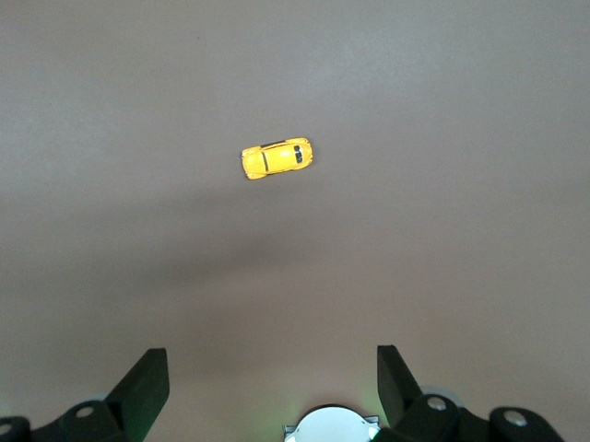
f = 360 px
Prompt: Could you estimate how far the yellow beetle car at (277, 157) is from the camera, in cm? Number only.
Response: 50.5

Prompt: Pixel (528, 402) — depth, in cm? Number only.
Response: 66.2

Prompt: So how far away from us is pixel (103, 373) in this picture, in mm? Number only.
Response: 663

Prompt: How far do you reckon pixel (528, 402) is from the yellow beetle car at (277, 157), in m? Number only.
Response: 0.650

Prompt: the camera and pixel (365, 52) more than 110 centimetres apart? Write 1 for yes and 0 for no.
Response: 0

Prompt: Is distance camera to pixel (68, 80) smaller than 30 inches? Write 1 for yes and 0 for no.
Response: 1

